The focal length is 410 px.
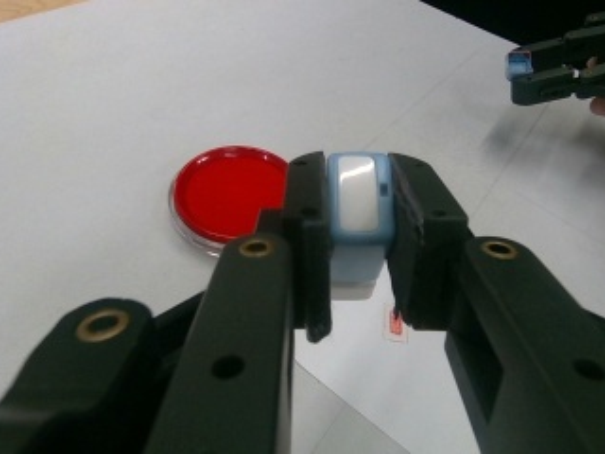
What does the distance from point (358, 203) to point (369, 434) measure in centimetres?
12.9

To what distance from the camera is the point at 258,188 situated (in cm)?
24.9

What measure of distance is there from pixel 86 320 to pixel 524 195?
1.007 ft

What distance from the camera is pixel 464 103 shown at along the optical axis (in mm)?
362

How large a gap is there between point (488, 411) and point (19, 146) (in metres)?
0.295

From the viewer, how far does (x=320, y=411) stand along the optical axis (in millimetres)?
186

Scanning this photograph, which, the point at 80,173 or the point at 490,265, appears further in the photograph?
the point at 80,173

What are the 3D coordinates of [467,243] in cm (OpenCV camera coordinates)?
(3.3, 0.3, 7.9)

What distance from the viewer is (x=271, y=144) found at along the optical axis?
294 millimetres

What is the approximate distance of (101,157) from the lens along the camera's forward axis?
266 mm

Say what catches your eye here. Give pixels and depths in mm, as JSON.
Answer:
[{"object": "red dish", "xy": [227, 193], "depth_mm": 244}]

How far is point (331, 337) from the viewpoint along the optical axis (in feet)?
0.686

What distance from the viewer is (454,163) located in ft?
1.009

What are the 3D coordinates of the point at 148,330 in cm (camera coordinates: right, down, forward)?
(-2.3, 1.6, 6.4)

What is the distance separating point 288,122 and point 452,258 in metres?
0.247

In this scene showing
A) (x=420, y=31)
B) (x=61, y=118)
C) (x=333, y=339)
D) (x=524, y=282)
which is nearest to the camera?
(x=524, y=282)

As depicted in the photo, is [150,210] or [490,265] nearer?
[490,265]

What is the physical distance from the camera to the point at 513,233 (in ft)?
0.884
